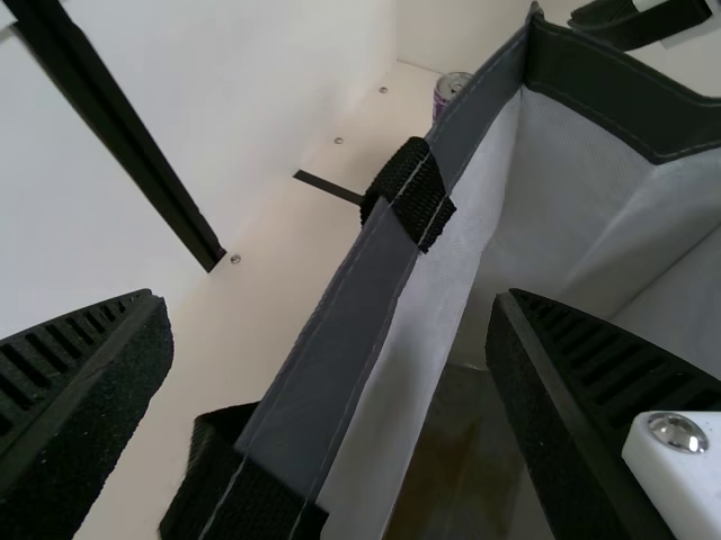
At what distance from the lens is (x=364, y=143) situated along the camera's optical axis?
70.7cm

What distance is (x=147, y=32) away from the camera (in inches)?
15.11

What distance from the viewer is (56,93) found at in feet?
1.131

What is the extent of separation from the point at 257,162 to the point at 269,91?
0.095 meters

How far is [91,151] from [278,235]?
278 mm

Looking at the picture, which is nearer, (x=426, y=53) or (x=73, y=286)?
(x=73, y=286)

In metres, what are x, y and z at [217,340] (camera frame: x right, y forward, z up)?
(-0.182, 0.559, -0.098)

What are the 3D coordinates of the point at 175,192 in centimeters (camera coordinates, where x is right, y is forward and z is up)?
(-20.9, 49.3, 7.9)

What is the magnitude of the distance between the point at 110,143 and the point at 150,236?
0.121 metres

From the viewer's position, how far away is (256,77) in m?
0.523

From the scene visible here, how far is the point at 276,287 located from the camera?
1.935ft

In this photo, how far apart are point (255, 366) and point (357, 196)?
282mm

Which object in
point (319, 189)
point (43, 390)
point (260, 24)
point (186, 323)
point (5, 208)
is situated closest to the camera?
point (43, 390)

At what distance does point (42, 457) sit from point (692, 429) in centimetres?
9.6

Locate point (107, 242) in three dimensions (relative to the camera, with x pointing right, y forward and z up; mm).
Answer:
(-258, 445, 21)

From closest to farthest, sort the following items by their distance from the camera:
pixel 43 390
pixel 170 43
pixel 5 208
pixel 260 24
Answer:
1. pixel 43 390
2. pixel 5 208
3. pixel 170 43
4. pixel 260 24

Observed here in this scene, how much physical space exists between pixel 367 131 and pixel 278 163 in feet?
0.552

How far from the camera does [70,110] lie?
0.359 m

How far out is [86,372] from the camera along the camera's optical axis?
8.2cm

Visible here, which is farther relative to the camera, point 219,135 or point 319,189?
point 319,189

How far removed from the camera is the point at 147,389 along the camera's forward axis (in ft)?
0.333

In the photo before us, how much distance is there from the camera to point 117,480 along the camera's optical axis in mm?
485

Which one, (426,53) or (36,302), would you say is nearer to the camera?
(36,302)
